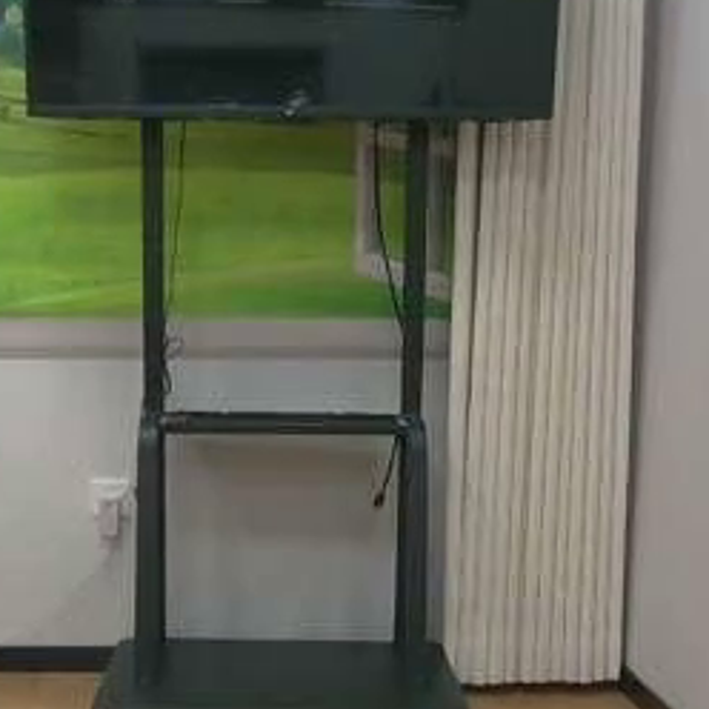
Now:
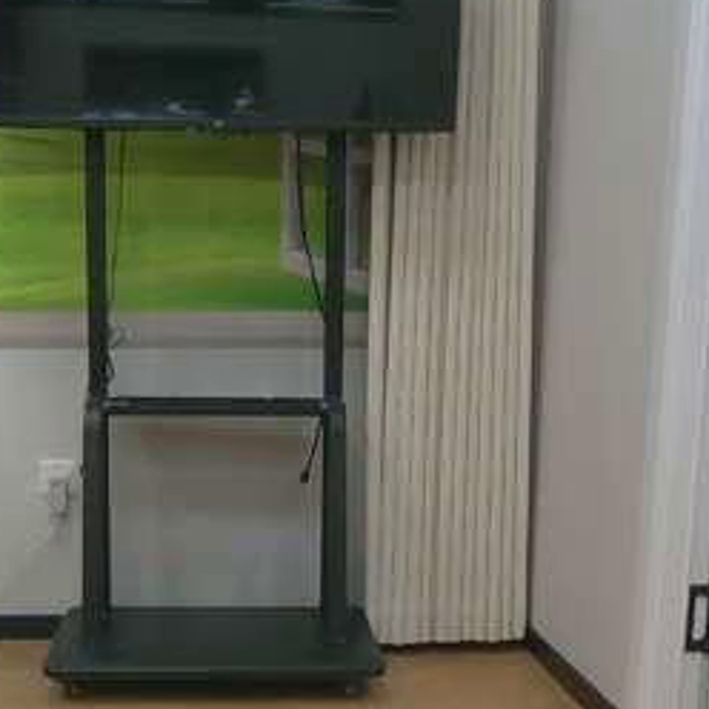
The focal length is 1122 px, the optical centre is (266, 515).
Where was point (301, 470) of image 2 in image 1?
[375, 492]
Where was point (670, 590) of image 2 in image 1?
out of view
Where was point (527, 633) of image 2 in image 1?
[622, 673]
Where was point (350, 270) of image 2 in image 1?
[431, 273]
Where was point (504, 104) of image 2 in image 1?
[604, 90]
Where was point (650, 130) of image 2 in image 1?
out of view
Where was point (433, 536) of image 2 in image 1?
[519, 565]
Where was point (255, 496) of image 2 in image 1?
[323, 519]
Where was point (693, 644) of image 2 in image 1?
out of view
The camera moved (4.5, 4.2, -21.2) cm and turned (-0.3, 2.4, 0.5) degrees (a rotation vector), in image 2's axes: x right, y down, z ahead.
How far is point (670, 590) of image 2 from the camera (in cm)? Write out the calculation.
Same point in image 1: out of view, so can't triangulate
Depth ≈ 194.6 cm
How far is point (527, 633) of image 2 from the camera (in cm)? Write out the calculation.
Same point in image 1: (622, 673)
Lens distortion: small
Without the rotation = (622, 673) rotated by (0.3, -2.4, -0.5) degrees = (572, 662)
Parallax in x = 572 − 527 = 45 px
Pixels from centre = 572 − 266 = 306 px
Depth = (focal length × move right − pixels from centre × move ahead) ÷ parallax = (1122 × 4.5 − 306 × (-21.2)) ÷ 45 = (5049 − (-6487.2)) ÷ 45 = 11536.2 ÷ 45 = 256.4 cm
